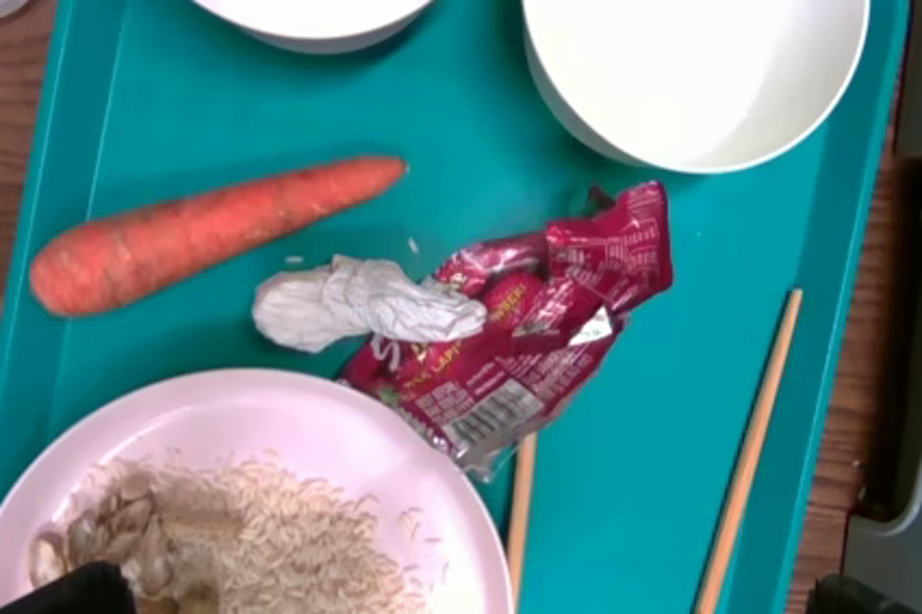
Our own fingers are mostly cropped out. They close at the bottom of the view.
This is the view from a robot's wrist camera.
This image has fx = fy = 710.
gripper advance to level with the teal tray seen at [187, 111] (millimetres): 193
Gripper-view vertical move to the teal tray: up
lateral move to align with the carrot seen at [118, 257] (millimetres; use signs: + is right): -113
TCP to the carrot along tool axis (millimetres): 146
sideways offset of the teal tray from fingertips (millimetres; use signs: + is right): -101
